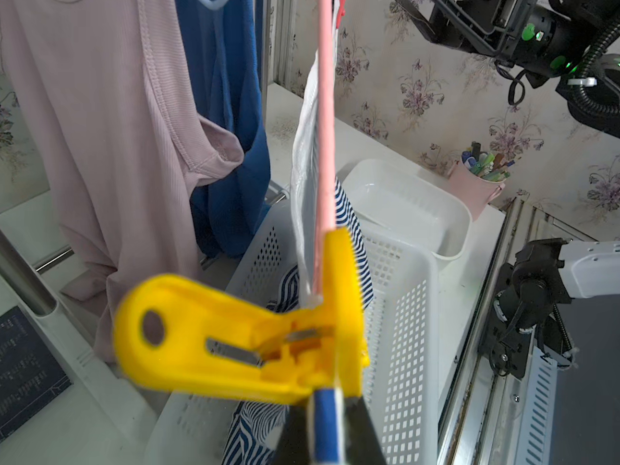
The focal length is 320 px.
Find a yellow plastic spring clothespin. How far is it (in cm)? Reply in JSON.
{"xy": [311, 346], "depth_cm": 6.9}
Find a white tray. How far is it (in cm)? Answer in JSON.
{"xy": [186, 445], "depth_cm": 32.7}
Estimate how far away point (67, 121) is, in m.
0.302
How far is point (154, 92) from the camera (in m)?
0.211
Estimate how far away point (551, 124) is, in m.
0.681
